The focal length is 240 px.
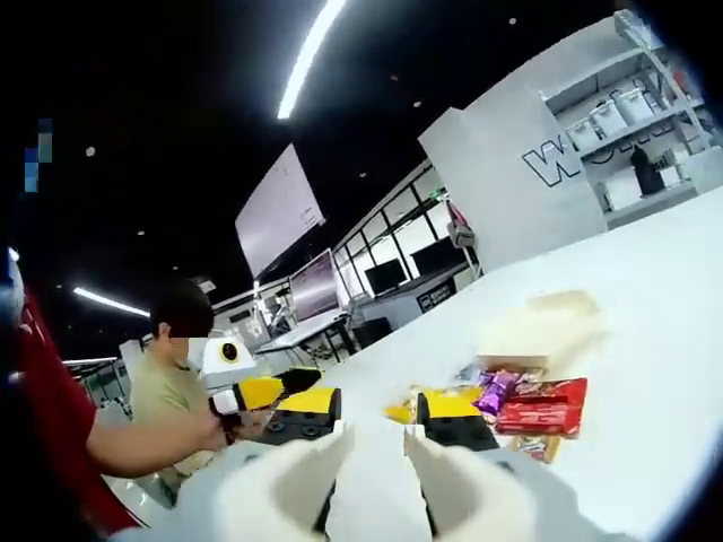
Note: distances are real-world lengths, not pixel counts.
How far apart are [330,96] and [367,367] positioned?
7.931 feet

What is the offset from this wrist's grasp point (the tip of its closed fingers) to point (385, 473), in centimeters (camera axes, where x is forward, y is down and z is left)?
(5.6, 13.6, 0.1)

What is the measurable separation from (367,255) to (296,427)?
5.381m

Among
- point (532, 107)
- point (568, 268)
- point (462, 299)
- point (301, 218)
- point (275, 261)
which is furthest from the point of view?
point (532, 107)

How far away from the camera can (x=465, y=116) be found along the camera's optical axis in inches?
88.53

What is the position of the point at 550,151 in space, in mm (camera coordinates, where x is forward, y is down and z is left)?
(1734, -1401, -1858)

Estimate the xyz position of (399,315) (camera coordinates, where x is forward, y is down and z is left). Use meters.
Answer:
(2.589, 0.353, -0.257)

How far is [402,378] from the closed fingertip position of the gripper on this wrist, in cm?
31.1

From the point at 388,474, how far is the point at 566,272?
653 millimetres

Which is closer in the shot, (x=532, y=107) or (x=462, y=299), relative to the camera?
(x=462, y=299)

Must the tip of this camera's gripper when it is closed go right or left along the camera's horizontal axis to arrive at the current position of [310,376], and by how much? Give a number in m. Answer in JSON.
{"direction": "left", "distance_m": 0.086}

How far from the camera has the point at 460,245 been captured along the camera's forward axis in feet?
8.733

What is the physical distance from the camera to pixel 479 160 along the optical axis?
7.717 feet

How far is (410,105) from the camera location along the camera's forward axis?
7.319 ft

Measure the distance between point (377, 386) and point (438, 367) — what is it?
0.121 meters

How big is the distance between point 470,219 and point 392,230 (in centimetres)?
218.1

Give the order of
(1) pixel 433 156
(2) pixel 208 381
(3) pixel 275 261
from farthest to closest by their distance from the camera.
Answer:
(1) pixel 433 156, (3) pixel 275 261, (2) pixel 208 381

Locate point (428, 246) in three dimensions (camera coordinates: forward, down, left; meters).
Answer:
(3.796, -0.598, -0.861)

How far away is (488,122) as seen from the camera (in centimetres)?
212.0

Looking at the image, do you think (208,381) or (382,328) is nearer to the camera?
(208,381)

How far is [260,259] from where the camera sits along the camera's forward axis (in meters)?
0.997

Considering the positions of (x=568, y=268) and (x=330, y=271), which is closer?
(x=568, y=268)

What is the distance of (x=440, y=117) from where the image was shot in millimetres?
2495

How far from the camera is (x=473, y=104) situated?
2.143 meters

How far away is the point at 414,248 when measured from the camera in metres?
4.382

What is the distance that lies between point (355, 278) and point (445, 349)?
211.74 inches

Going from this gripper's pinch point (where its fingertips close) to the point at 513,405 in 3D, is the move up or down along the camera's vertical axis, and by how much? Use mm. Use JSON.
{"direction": "down", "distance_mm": 66}
